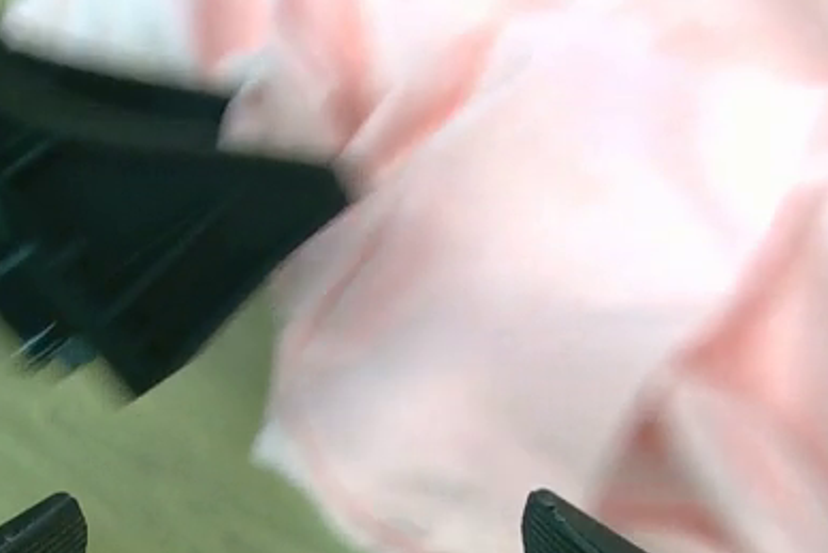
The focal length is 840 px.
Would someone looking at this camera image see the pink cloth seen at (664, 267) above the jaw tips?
yes
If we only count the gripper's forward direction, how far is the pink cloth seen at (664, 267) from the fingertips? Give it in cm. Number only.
9.0
